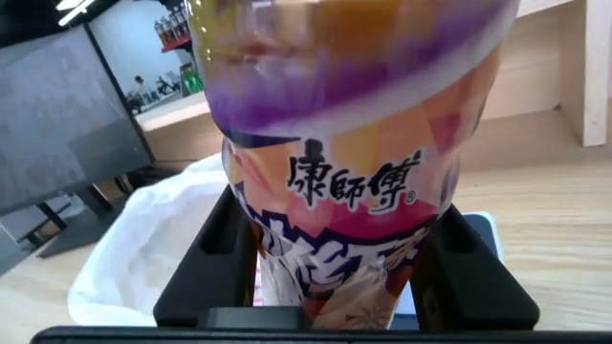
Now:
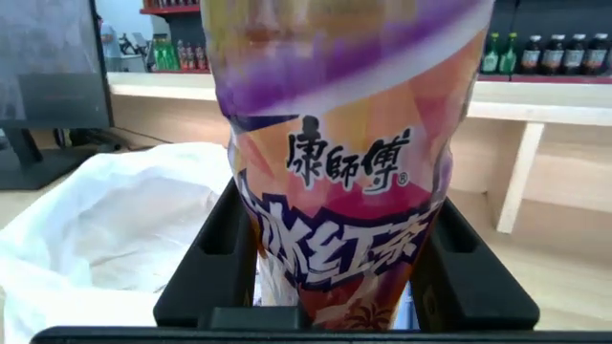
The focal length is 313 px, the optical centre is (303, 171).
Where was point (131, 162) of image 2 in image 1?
[168, 189]
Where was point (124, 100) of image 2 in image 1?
[157, 133]
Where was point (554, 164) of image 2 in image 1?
out of view
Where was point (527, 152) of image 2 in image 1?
[598, 36]
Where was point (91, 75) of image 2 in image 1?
[121, 121]
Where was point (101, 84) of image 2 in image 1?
[132, 126]
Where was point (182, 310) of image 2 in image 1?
on the gripper
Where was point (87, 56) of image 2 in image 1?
[113, 106]
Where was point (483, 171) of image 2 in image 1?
[546, 82]
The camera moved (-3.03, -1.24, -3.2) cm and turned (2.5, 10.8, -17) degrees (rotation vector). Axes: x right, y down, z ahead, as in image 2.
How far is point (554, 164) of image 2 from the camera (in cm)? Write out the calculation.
Match in image 1: out of view, so can't triangulate
Depth by eye ≈ 45.8 cm
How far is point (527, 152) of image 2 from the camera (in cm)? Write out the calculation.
Match in image 1: (598, 36)
Lens distortion: small
Without the rotation = (598, 36) rotated by (-2.5, -10.8, 17) degrees = (520, 139)
Parallax in y = 139 - 152 = -13 px
Pixels from centre = 139 - 171 = -32 px
Depth = (focal length · move down - pixels from centre · move ahead) / parallax = (313 · (-1.24) - (-32) · (-3.2)) / (-13) = (-388.12 - 102.4) / (-13) = -490.52 / (-13) = 37.7 cm
